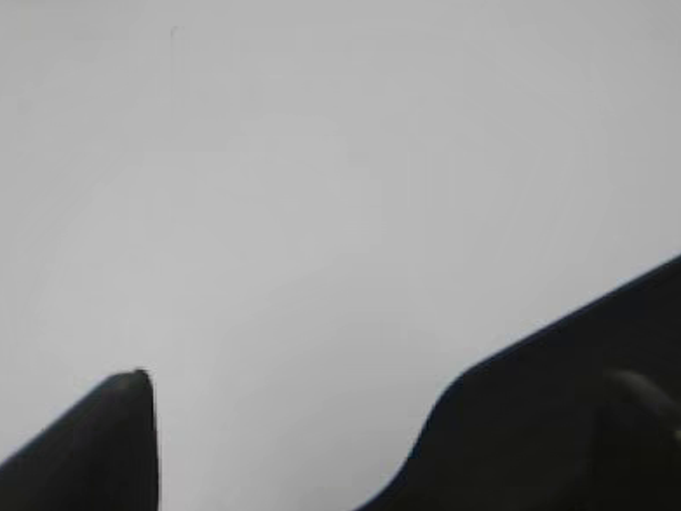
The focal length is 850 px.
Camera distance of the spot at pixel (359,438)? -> 32.0 centimetres
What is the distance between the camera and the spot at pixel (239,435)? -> 32.0 centimetres
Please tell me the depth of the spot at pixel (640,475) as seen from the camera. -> 10.2 centimetres
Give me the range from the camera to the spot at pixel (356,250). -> 34.7 centimetres
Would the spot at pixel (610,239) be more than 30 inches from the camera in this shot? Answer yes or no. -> no
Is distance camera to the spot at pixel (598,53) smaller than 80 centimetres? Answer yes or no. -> yes
